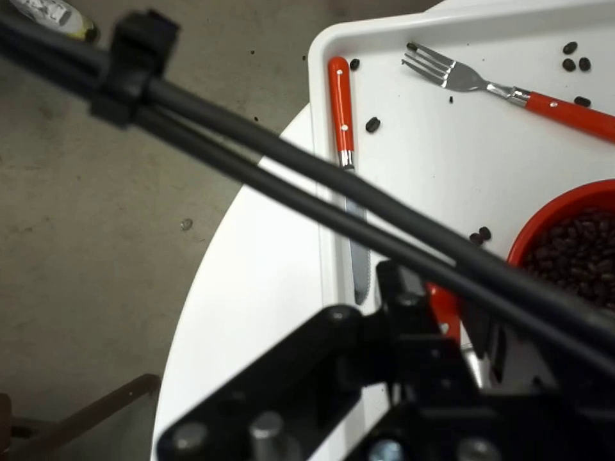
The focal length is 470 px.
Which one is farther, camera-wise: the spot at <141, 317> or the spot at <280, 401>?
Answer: The spot at <141, 317>.
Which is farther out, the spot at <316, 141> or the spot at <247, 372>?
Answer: The spot at <316, 141>.
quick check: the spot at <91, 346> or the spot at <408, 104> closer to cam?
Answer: The spot at <408, 104>.
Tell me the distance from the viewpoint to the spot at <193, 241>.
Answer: 1221 mm.
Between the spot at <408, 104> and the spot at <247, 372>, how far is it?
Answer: 338 mm.
